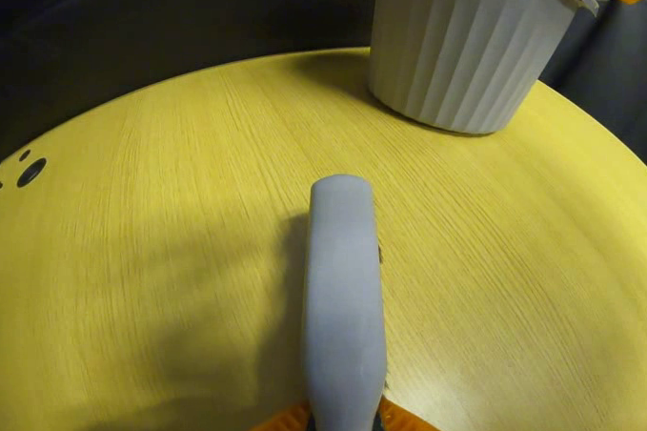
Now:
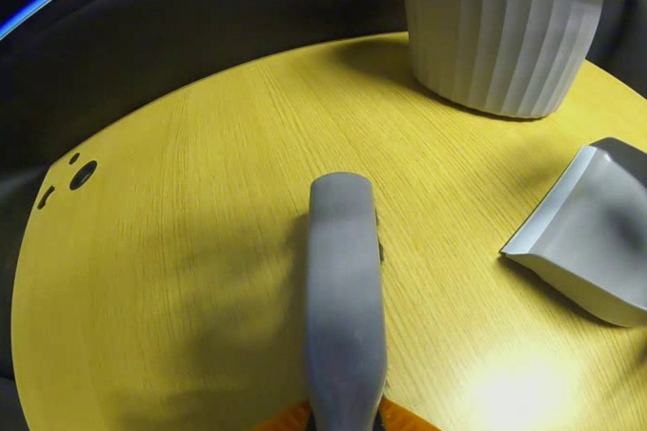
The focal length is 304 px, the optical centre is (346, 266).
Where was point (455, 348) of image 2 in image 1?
[410, 350]
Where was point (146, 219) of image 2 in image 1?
[93, 220]
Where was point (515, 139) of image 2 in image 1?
[463, 153]
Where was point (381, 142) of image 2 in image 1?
[333, 152]
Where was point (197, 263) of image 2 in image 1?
[144, 267]
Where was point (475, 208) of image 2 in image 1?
[423, 217]
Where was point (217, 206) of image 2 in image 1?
[166, 209]
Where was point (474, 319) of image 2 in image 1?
[426, 322]
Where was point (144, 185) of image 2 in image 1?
[93, 185]
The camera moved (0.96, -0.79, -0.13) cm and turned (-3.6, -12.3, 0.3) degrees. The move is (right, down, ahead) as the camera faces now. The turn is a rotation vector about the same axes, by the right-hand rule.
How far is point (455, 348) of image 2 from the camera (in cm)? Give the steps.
Match in image 1: (410, 350)
Lens distortion: too large to triangulate
Depth ≈ 15.6 cm
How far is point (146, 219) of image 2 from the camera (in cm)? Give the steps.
Match in image 1: (93, 220)
Lens distortion: too large to triangulate
Depth ≈ 21.4 cm
